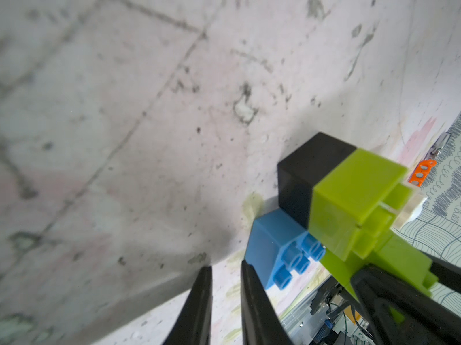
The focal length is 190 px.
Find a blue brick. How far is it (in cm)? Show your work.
Pixel: (281, 243)
Edge pixels: (255, 219), (299, 273)
Apparent span = √((299 - 255)² + (273 - 219)²) = 70 px
Actual span ≈ 3.5 cm
Distance = focal length · actual span / apparent span = 190 · 3.5 / 70 = 9.5 cm
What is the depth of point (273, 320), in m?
0.063
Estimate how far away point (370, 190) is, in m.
0.073
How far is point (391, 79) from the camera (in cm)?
12.0
